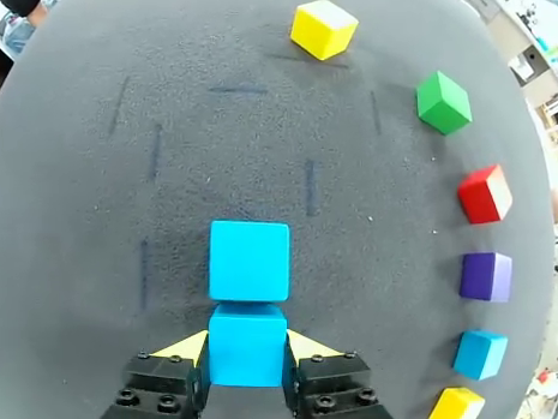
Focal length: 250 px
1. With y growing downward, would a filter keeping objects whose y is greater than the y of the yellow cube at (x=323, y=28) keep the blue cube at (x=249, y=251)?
yes
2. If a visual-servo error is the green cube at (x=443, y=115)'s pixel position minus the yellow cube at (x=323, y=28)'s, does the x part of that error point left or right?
right
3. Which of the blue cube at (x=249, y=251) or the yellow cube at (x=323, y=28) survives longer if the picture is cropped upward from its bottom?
the yellow cube
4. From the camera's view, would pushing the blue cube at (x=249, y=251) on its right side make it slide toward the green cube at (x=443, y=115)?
no
